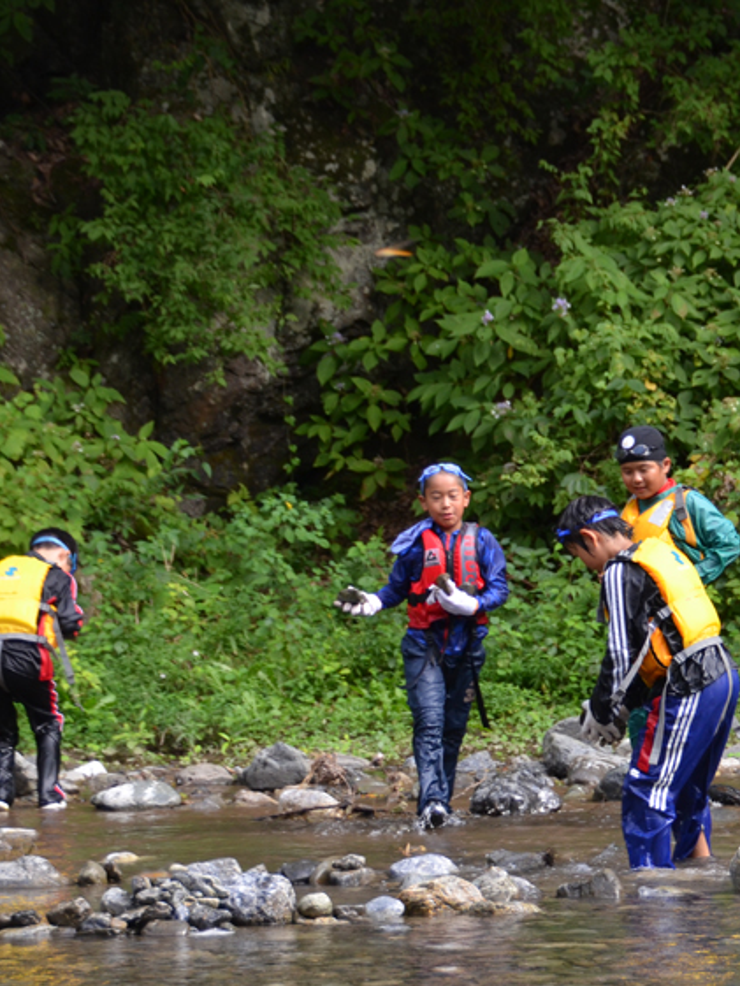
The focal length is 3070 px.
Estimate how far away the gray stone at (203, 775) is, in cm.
1864.1
